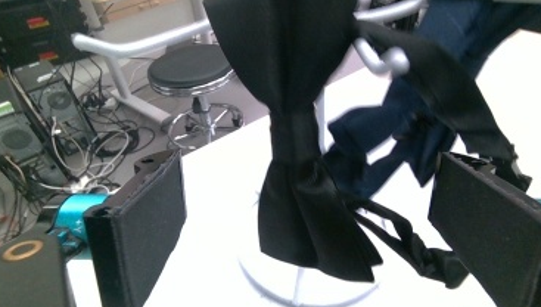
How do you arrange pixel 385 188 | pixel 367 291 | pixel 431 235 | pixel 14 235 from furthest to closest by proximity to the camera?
pixel 14 235, pixel 385 188, pixel 431 235, pixel 367 291

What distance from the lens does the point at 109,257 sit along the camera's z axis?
0.066 meters

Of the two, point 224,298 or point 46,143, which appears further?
point 46,143

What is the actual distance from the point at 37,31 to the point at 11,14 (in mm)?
154

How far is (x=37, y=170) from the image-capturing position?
1.221 metres

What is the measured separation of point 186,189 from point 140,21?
5.151 feet

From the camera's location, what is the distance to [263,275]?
10.14 inches

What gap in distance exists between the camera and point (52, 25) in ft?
7.037

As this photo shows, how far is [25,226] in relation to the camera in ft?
3.848

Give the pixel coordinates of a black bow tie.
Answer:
(295,123)

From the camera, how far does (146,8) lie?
1616mm

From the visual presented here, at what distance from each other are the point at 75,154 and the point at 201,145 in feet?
1.854

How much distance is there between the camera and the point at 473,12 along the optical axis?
0.329 ft

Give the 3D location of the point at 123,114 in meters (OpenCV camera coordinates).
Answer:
(-0.774, -0.206, 1.689)

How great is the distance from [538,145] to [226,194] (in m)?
0.340

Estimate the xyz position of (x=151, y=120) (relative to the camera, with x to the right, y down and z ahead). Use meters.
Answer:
(-0.590, -0.164, 1.589)

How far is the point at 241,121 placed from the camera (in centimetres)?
146.2

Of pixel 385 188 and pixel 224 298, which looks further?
pixel 385 188
